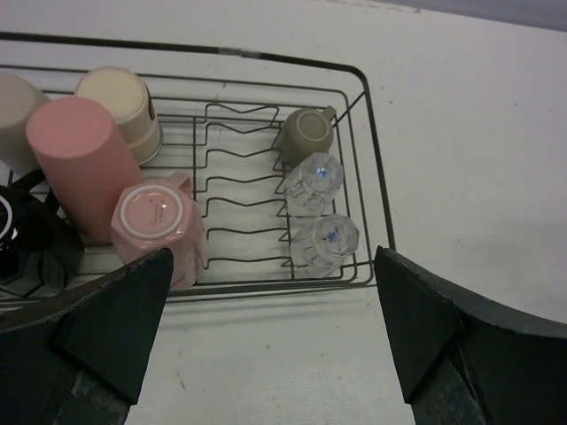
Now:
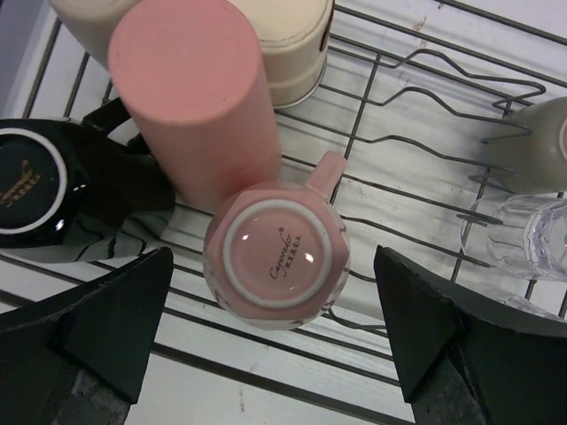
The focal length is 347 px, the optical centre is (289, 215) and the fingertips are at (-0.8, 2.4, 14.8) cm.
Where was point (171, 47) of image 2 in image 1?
[62, 123]
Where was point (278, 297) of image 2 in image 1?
[158, 231]
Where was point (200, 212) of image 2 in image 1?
[104, 250]
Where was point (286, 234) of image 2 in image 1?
[155, 202]
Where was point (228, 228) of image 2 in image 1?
[120, 209]
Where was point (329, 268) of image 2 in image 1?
[182, 211]
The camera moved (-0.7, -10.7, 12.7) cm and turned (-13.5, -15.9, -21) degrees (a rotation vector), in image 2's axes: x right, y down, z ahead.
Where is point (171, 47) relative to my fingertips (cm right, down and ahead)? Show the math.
Same point in image 1: (62, 123)
Lens distortion: small
With the camera's turn undone = (62, 123) rotated by (13.5, 15.9, 21) degrees = (222, -14)
Shift in y = -14 - 47 = -61 px
Pixels from centre = -14 - 215 = -229 px
Depth = (focal length · move down - pixels from centre · move ahead) / shift = (347 · (-10.7) - (-229) · 12.7) / (-61) = (-3712.9 - (-2908.3)) / (-61) = -804.6 / (-61) = 13.2 cm
Right of the camera = (x - centre x) · depth / focal length = (171 - 289) · 13.2 / 347 = -4.5 cm
Down from the camera = (y - centre y) · depth / focal length = (47 - 215) · 13.2 / 347 = -6.4 cm
Offset = (right, down, depth) - fingertips = (-4.5, -6.4, 13.2) - (-0.8, 2.4, 14.8) = (-3.7, -8.8, -1.6) cm
Is that point where the fingertips would close? no
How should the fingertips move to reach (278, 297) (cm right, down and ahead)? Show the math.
Same point in image 1: (158, 231)
Lens distortion: small
With the camera's turn undone = (158, 231) rotated by (13.5, 15.9, 21) degrees = (274, 122)
Shift in y = 122 - 297 = -175 px
Pixels from centre = 122 - 215 = -93 px
Depth = (focal length · move down - pixels from centre · move ahead) / shift = (347 · (-10.7) - (-93) · 12.7) / (-175) = (-3712.9 - (-1181.1)) / (-175) = -2531.8 / (-175) = 14.5 cm
Right of the camera = (x - centre x) · depth / focal length = (278 - 289) · 14.5 / 347 = -0.5 cm
Down from the camera = (y - centre y) · depth / focal length = (297 - 215) · 14.5 / 347 = 3.4 cm
Offset = (right, down, depth) - fingertips = (-0.5, 3.4, 14.5) - (-0.8, 2.4, 14.8) = (0.3, 1.0, -0.3) cm
Is that point where the fingertips would close? yes
